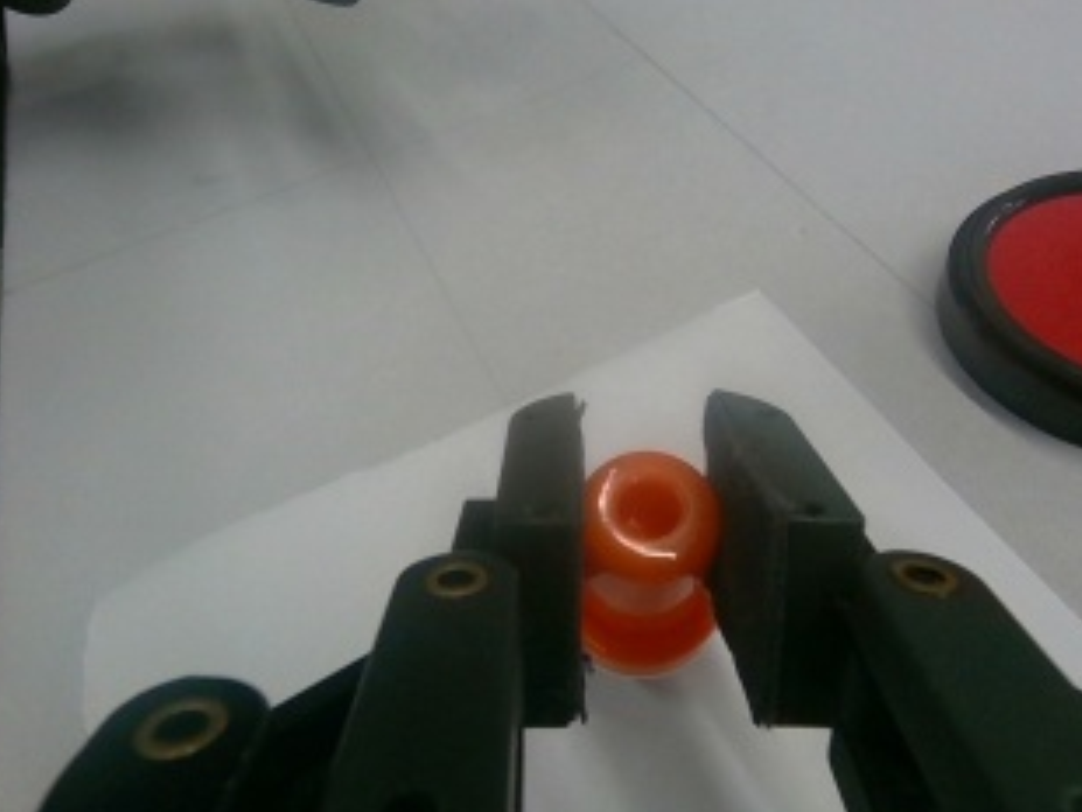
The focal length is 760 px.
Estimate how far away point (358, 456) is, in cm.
15.9
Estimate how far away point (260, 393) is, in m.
0.174
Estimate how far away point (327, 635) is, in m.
0.136
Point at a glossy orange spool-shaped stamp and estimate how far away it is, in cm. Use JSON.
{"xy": [653, 519], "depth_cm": 9.1}
